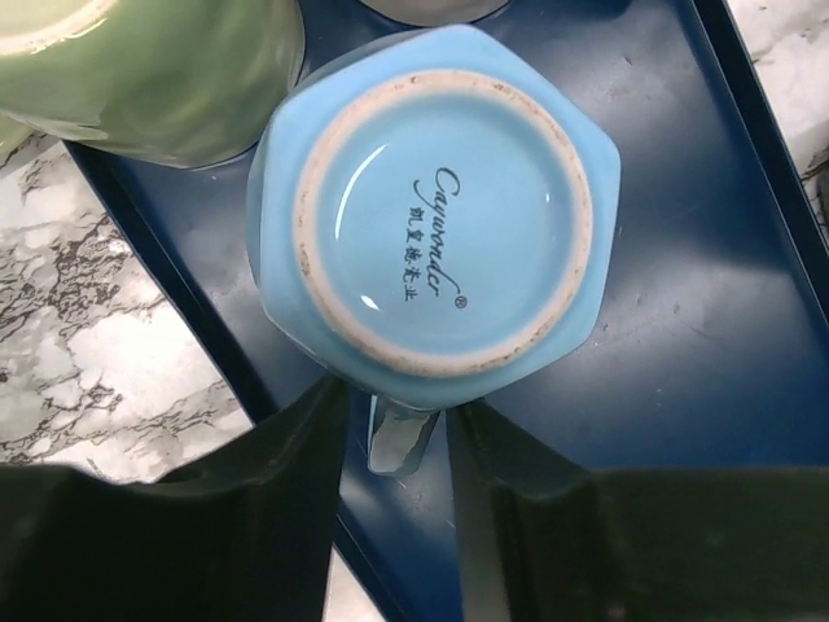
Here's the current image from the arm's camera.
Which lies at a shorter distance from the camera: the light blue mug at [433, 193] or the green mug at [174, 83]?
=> light blue mug
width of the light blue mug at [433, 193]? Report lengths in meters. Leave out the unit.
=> 0.064
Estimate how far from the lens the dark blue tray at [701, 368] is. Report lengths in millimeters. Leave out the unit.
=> 203
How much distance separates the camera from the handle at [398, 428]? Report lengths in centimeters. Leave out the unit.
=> 13.0
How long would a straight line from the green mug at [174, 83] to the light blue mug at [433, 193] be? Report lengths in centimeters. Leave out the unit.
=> 6.8
